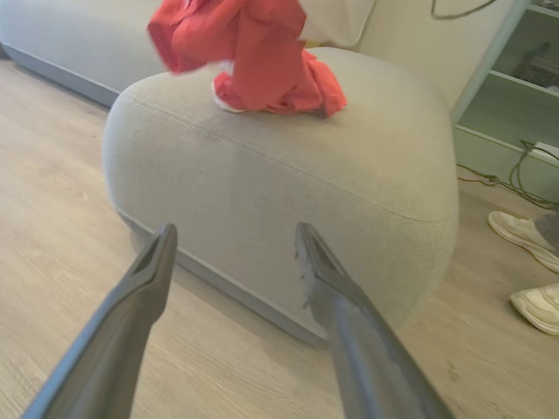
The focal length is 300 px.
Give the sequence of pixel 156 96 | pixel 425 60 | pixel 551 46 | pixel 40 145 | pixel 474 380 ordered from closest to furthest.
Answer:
pixel 156 96 < pixel 474 380 < pixel 40 145 < pixel 551 46 < pixel 425 60

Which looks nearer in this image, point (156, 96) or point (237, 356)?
point (156, 96)

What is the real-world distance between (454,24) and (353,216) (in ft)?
5.059

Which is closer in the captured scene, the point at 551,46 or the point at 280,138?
the point at 280,138

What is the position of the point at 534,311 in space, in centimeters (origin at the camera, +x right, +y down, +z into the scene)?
(60.3, 24.2, 76.7)

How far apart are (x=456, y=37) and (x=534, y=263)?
3.514ft

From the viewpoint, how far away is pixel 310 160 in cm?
39.2

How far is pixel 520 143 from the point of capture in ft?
4.714

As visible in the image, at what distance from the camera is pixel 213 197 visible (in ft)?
1.439

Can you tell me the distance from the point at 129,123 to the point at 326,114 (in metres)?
0.315

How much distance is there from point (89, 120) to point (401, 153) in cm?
106.4

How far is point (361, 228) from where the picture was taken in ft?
1.222

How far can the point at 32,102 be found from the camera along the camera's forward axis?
0.990 meters

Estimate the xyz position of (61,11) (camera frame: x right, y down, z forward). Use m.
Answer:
(-0.781, -0.717, 0.934)

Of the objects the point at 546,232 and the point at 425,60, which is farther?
the point at 425,60

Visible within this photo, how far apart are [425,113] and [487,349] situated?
0.526 meters

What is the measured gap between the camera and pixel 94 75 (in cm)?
98.7

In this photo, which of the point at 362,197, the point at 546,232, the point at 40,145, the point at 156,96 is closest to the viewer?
the point at 362,197

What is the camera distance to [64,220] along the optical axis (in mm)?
632

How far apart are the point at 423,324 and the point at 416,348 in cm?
7.5

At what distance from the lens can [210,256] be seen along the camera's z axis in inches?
19.58

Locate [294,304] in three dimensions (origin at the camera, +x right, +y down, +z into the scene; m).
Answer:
(0.020, 0.145, 0.465)

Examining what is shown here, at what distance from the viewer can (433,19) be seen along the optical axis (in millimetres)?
1441
